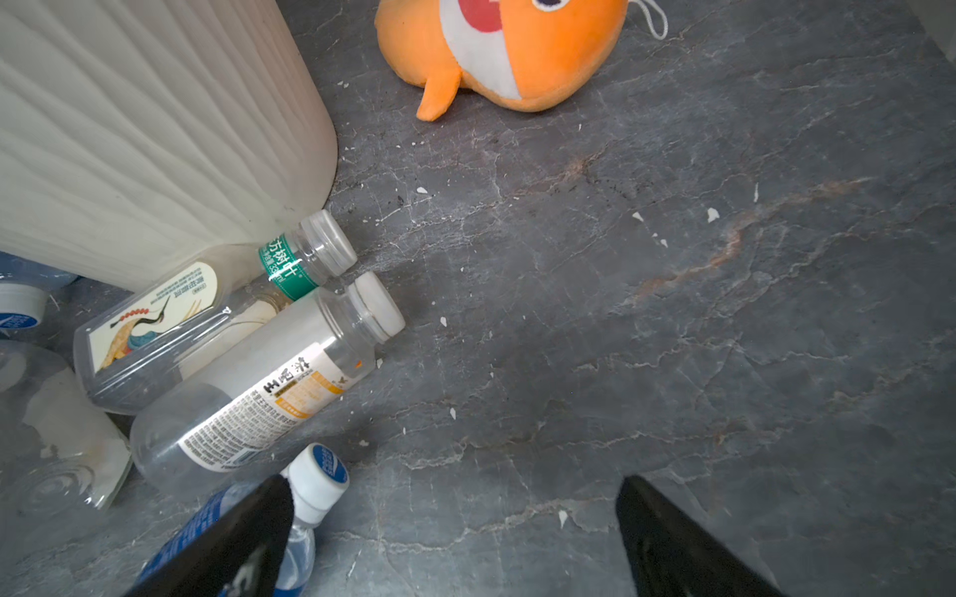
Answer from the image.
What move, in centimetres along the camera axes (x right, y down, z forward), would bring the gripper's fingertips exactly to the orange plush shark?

4.2, -19.5, 11.4

